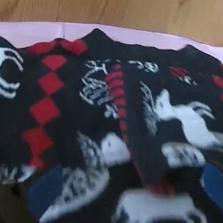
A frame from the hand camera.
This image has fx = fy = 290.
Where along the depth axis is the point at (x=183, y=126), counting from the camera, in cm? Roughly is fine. 20
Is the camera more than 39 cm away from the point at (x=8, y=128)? no
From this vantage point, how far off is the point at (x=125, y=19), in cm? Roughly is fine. 37
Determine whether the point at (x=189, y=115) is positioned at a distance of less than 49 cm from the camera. yes
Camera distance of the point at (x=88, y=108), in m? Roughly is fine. 0.22
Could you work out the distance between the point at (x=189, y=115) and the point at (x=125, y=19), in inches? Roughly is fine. 8
